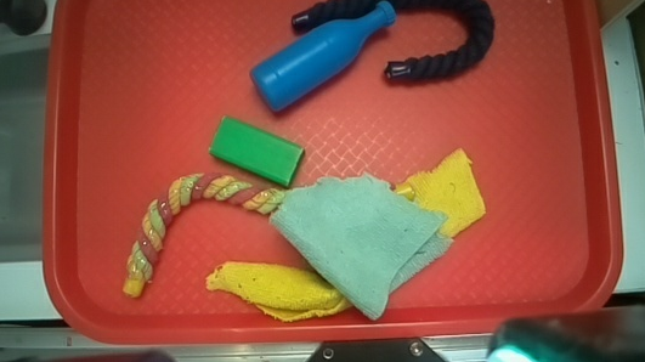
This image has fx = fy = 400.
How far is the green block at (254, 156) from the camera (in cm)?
28.2
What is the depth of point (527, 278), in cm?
29.1
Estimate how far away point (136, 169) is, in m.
0.289
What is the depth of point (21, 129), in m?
0.299
